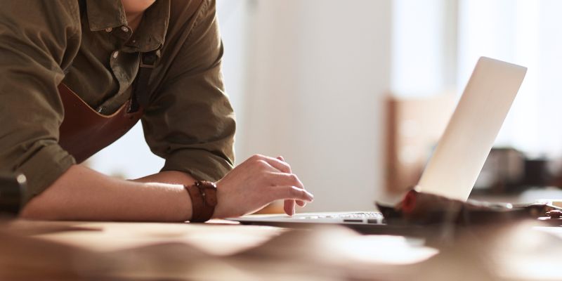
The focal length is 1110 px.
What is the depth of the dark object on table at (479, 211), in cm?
112.9
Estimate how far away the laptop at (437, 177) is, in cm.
142.8
